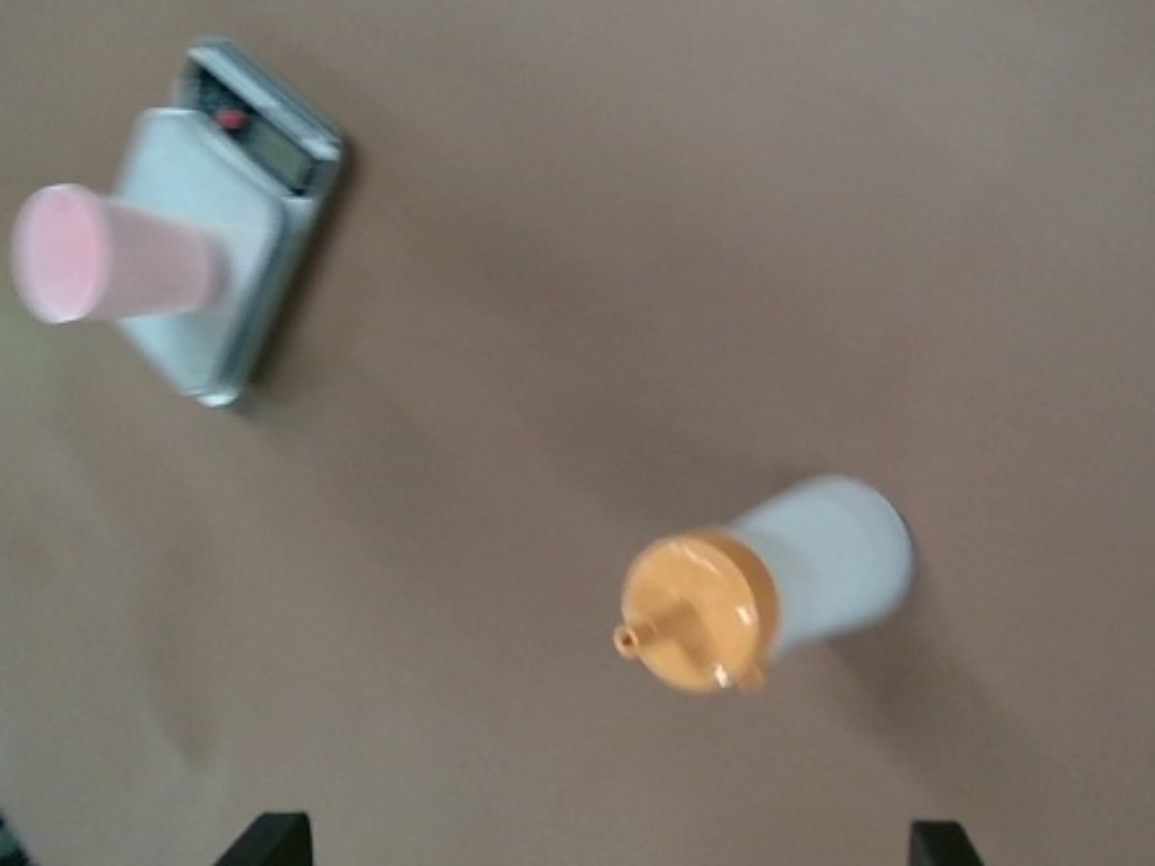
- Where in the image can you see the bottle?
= <775, 586>
